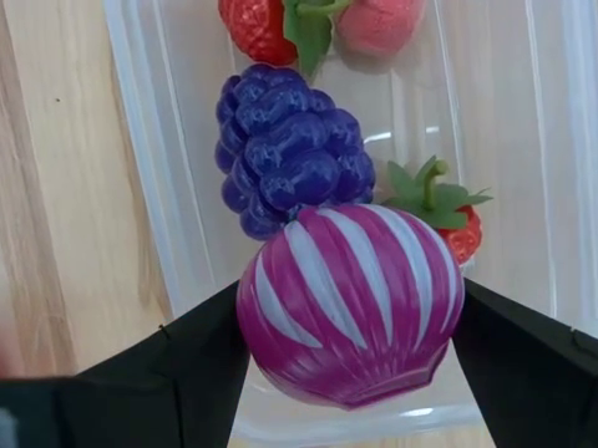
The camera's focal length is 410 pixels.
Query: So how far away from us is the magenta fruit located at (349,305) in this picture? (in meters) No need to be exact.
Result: 0.07 meters
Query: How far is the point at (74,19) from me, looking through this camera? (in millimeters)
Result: 156 millimeters
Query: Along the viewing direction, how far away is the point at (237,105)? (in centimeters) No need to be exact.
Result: 12 centimeters
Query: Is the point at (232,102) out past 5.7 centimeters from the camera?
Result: Yes
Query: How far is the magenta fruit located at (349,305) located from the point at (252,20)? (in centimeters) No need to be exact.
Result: 10 centimeters
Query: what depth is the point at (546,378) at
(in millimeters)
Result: 65 millimeters
